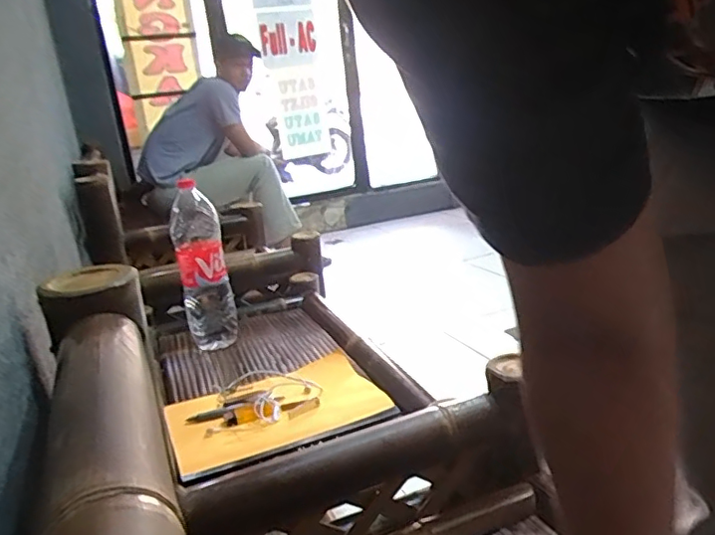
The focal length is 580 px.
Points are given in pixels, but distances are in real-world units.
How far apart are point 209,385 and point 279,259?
1.402 ft

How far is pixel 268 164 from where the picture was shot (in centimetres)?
273.5

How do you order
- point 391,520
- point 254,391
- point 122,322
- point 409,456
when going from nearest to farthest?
point 122,322 → point 409,456 → point 391,520 → point 254,391

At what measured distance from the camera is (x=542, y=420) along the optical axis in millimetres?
321

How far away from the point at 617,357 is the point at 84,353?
13.01 inches

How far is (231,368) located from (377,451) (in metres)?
0.516

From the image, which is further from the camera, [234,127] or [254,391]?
[234,127]

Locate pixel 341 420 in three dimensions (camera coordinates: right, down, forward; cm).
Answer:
(-2.3, 21.0, 79.8)

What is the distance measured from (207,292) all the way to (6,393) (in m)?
0.757

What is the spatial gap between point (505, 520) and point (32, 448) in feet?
1.657

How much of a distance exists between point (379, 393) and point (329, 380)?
0.303 ft

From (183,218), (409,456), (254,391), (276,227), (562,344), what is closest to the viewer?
(562,344)

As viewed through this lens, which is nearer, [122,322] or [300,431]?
[122,322]

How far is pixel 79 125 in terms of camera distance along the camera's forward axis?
2.543m

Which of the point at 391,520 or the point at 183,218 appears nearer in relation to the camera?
the point at 391,520

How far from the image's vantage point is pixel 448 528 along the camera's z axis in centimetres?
63.4

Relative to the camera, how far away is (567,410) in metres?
0.319

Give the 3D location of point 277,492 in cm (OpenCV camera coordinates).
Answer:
(-8.0, 22.6, 58.3)

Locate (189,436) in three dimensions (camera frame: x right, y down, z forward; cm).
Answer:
(-23.0, 23.2, 79.8)

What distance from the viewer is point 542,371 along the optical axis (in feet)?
1.058

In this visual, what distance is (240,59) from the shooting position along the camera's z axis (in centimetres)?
267.3

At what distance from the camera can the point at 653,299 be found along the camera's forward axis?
1.046 feet

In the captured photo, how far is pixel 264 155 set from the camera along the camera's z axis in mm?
2724
